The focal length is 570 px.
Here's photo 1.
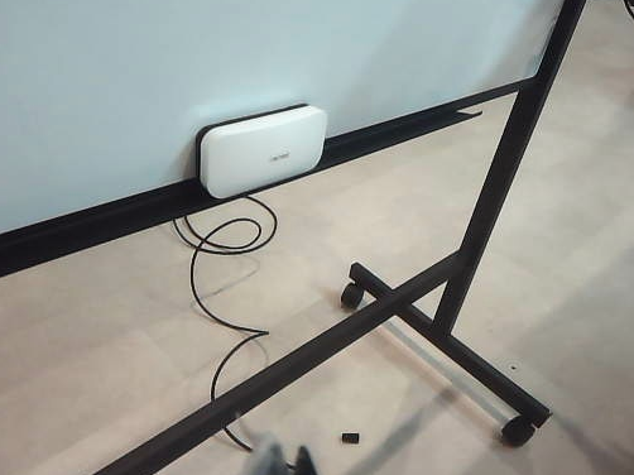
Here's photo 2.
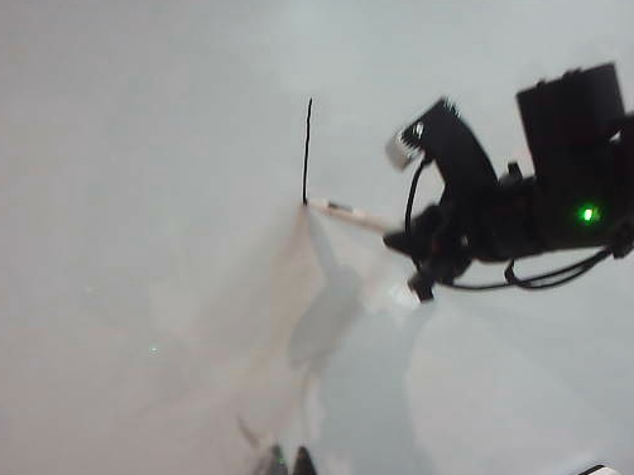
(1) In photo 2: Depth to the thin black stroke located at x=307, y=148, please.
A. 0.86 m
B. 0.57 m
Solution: B
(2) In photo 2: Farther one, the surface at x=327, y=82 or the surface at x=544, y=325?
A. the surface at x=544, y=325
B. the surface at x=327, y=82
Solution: A
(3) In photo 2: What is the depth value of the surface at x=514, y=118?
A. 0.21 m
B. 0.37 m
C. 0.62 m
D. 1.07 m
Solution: C
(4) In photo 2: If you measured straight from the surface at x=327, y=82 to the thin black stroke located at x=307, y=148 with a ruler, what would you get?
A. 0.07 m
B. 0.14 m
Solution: A
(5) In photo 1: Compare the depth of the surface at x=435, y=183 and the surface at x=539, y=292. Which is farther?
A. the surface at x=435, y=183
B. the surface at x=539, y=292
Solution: A
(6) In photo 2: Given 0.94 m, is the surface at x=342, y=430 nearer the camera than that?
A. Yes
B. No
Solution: A
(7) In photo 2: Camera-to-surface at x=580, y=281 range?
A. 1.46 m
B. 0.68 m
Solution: B
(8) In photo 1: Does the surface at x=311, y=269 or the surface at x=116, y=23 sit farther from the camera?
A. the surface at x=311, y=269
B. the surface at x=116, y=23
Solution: A
